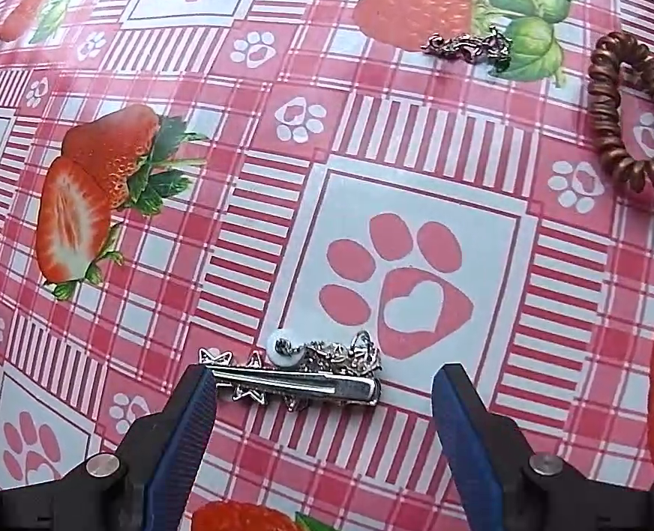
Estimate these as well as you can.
the silver star hair clip at (297, 384) distance to camera: 13.6 cm
point (355, 183) depth (from camera): 15.1 cm
camera depth of point (403, 438): 13.4 cm
point (47, 290) depth: 17.6 cm
